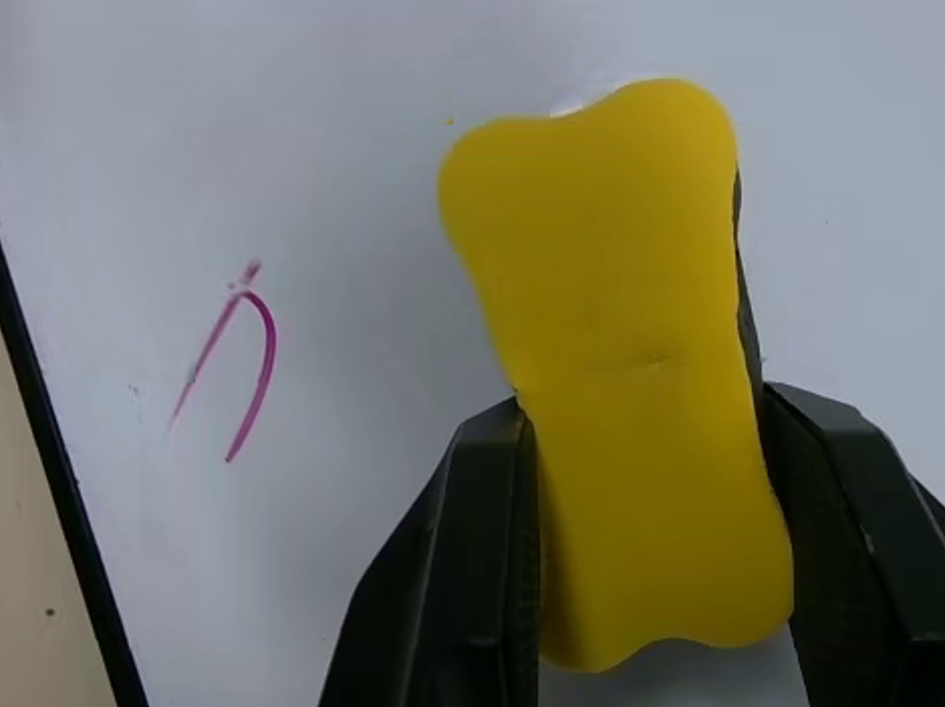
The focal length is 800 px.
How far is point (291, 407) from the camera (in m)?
0.134
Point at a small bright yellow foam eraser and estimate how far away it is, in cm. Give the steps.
Location: (589, 220)
Edge pixels: (577, 114), (668, 638)
Size in the image = sqrt((668 - 577)**2 + (638 - 114)**2) = 532 px
Physical size ~ 5.9 cm
Distance from the camera = focal length * physical size / size in the image = 800 * 5.9 / 532 = 8.9 cm
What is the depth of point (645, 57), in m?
0.138
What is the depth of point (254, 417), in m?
0.134
